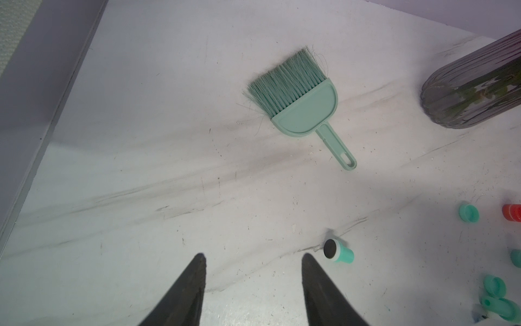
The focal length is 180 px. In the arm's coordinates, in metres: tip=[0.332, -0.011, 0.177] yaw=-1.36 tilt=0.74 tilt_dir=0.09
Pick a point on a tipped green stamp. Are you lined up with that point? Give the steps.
Tipped green stamp: pixel (338, 252)
Going straight down, the gripper lands at: (243, 232)
Error right in the picture ≈ 0.120 m
Error up in the picture ≈ -0.022 m
Picture right, in the arm's axes = (cos(yaw), sin(yaw)) = (cos(-1.36), sin(-1.36)) = (0.209, -0.978)
Picture up, in the arm's axes = (-sin(yaw), cos(yaw)) = (0.978, 0.209)
Move = error right × picture right + error up × picture up = 0.120 × (0.209, -0.978) + (-0.022) × (0.978, 0.209) = (0.004, -0.122) m
Target = tip + move = (0.332, -0.011) + (0.004, -0.122) = (0.336, -0.133) m
Length of the move = √(0.004² + (-0.122)²) = 0.122 m
Lined up (within 0.02 m)? 0.122 ≥ 0.02, so no
